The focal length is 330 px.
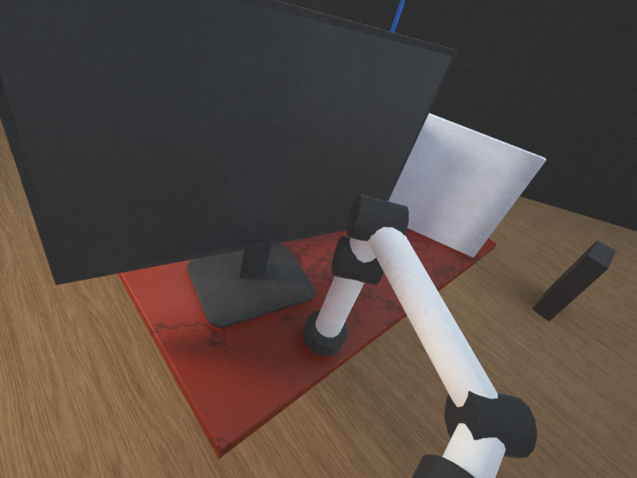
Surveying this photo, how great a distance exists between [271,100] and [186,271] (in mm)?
371

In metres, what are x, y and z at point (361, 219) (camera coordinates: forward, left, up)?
(0.398, -0.052, 0.024)

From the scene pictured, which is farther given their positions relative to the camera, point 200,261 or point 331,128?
point 200,261

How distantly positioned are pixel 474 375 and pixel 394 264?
0.463 feet

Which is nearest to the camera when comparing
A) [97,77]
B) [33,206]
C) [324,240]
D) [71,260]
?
[97,77]

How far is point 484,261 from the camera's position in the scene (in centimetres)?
213.1

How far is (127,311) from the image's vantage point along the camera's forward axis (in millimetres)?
1209

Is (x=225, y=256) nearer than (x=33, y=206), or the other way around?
(x=33, y=206)

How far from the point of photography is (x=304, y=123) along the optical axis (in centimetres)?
47.2

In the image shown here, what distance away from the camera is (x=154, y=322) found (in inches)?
20.86

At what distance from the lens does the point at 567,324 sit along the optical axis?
184.3cm

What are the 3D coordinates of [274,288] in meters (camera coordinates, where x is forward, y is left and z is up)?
(0.638, 0.086, -0.097)

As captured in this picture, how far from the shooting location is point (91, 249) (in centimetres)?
42.3

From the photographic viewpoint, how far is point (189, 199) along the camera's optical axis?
45.2 cm

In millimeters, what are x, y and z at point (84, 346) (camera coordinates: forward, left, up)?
(1074, 769, -352)

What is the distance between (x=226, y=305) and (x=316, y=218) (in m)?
0.228

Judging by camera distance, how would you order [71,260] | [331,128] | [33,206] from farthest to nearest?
[331,128] > [71,260] > [33,206]

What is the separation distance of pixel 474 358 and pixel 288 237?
371mm

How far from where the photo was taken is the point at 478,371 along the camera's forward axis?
1.126 feet

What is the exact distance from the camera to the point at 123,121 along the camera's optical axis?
348 millimetres

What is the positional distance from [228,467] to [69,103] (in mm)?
986

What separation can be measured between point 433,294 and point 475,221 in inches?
23.30

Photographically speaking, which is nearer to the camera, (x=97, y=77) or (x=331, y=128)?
(x=97, y=77)
